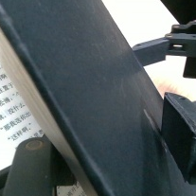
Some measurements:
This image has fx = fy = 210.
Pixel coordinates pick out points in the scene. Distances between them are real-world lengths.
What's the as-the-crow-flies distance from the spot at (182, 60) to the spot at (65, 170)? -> approximately 34.5 cm
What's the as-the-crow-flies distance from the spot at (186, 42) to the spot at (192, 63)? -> approximately 3.1 cm
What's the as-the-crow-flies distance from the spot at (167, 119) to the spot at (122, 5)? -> approximately 29.2 cm
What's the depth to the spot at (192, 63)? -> approximately 21.8 cm
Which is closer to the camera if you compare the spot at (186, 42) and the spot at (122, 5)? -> the spot at (186, 42)
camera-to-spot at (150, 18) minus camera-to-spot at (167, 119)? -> approximately 28.3 cm
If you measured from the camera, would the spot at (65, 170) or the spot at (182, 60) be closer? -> the spot at (65, 170)
